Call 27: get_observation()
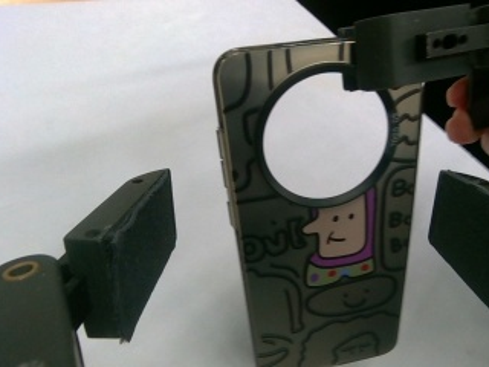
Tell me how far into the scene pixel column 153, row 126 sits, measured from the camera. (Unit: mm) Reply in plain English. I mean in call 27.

Its depth is about 272mm.

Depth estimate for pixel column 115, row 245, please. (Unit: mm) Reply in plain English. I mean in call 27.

I'd estimate 73mm.

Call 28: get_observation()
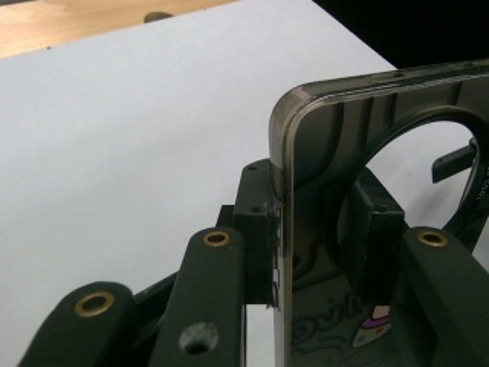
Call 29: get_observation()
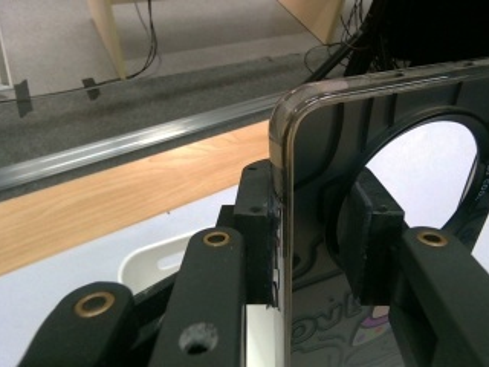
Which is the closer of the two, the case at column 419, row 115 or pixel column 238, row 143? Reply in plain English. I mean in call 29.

The case at column 419, row 115, I think.

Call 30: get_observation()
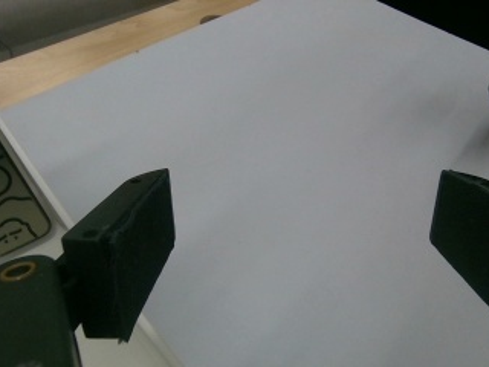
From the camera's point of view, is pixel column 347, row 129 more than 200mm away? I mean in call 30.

yes

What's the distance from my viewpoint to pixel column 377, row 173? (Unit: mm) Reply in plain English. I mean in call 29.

It's about 80mm away.

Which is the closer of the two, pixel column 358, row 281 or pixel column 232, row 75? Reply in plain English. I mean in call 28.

Closer: pixel column 358, row 281

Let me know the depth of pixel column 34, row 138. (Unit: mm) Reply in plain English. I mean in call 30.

It's roughly 305mm from the lens.

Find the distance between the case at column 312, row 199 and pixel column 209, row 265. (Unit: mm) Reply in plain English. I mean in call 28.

The distance is about 28mm.

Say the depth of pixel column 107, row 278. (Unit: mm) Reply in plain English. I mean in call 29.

Roughly 342mm from the viewpoint.

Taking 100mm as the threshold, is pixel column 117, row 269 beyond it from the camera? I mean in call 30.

no

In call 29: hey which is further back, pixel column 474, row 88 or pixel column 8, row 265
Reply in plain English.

Pixel column 8, row 265 is more distant.

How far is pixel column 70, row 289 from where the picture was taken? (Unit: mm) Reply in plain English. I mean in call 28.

Estimated at 229mm.

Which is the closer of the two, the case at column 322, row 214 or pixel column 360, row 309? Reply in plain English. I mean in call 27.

The case at column 322, row 214 is the nearer one.

